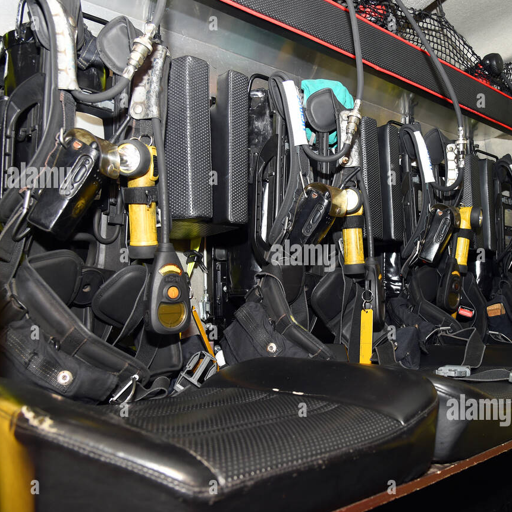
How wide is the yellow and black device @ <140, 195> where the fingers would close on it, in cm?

5.4 centimetres

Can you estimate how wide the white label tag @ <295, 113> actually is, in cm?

2.7 centimetres

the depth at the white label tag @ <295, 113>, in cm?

118.0 centimetres

